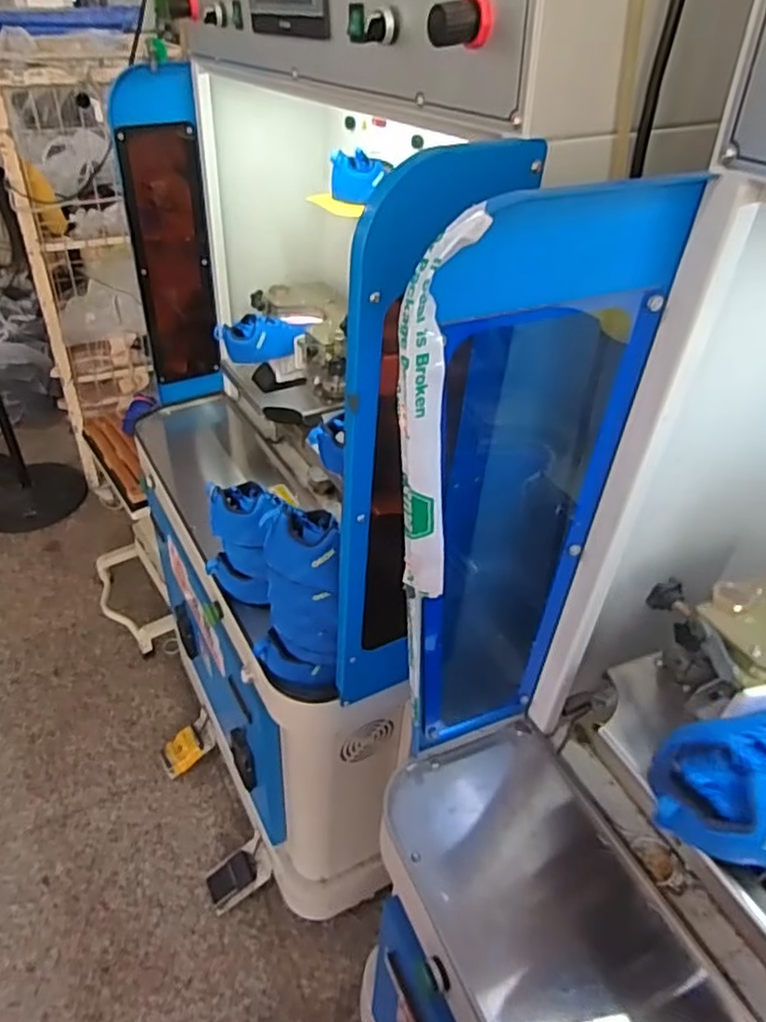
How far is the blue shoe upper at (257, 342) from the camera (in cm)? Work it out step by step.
Endpoints: (222, 350), (307, 325)
Actual size ≈ 16.0 cm
Size in the image = sqrt((307 - 222)^2 + (350 - 325)^2) = 89 px
Focal length ≈ 650 px
Depth = focal length * actual size / size in the image = 650 * 16.0 / 89 = 116.9 cm
